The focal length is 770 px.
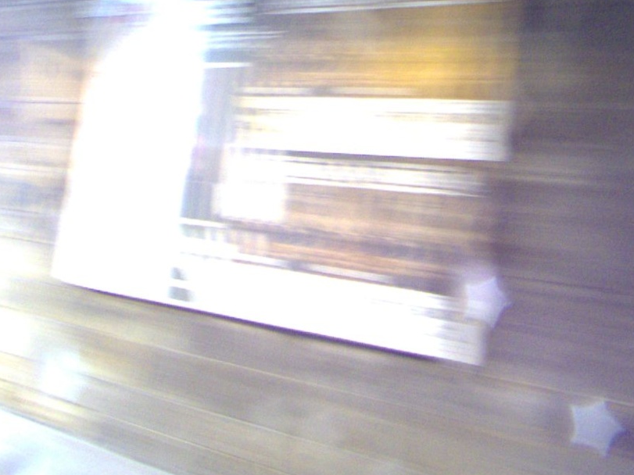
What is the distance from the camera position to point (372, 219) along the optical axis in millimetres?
3544

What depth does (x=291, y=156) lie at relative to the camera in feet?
12.7

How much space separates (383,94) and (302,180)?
565 mm

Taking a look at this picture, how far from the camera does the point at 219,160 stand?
161 inches

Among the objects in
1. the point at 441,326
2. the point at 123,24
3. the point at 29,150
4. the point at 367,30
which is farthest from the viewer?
the point at 29,150

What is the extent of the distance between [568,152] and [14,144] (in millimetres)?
3559

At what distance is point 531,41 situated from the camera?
3.30 m

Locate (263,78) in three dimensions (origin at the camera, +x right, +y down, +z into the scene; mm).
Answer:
(-277, -788, 3987)

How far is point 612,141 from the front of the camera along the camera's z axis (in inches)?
121

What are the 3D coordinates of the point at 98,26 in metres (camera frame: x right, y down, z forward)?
(-1.34, -1.24, 4.72)

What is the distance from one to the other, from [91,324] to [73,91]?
55.8 inches

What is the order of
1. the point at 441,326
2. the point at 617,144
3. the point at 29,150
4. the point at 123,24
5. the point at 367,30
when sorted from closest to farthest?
1. the point at 617,144
2. the point at 441,326
3. the point at 367,30
4. the point at 123,24
5. the point at 29,150

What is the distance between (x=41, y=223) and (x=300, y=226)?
1916mm

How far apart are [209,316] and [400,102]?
4.66 feet

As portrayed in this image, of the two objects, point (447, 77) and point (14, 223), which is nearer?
point (447, 77)

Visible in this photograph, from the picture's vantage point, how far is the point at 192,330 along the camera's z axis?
13.3 feet

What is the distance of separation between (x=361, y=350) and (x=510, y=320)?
70 cm

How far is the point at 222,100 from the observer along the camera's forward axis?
13.6ft

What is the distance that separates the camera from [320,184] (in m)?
3.73

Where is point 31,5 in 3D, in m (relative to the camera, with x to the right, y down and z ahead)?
(-1.88, -1.47, 5.09)

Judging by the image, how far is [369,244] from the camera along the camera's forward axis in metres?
3.55

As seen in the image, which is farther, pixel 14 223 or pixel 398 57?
pixel 14 223

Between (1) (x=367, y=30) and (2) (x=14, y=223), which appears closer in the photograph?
(1) (x=367, y=30)
